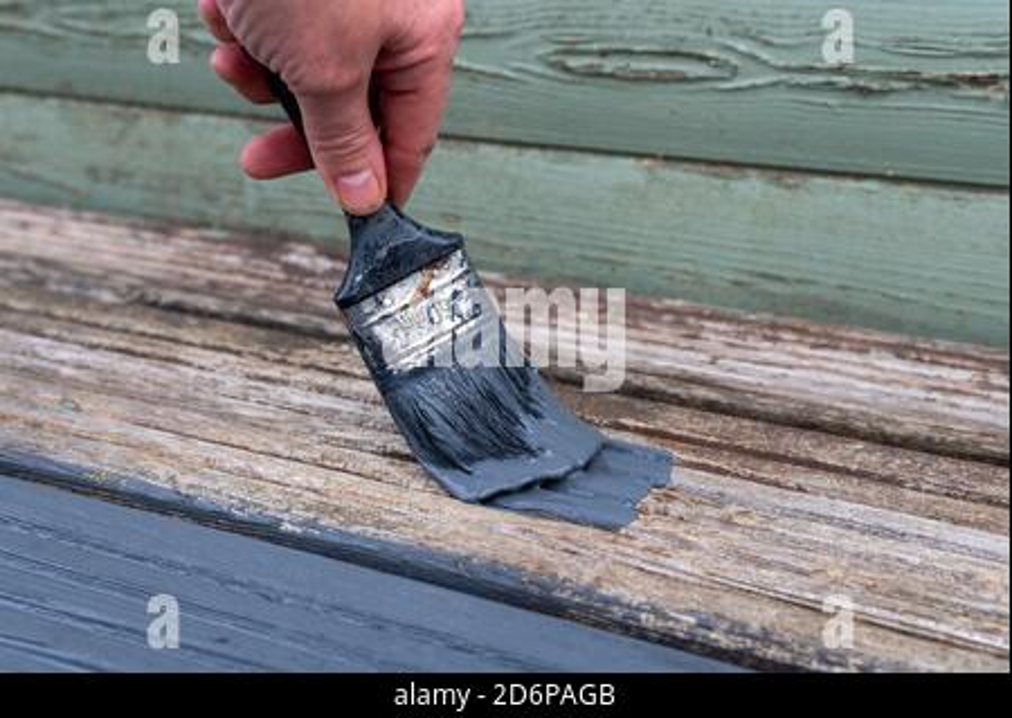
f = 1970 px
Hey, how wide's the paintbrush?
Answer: 4.9cm.
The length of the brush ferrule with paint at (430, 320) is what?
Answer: 5.1cm.
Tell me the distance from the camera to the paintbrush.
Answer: 69.2cm.
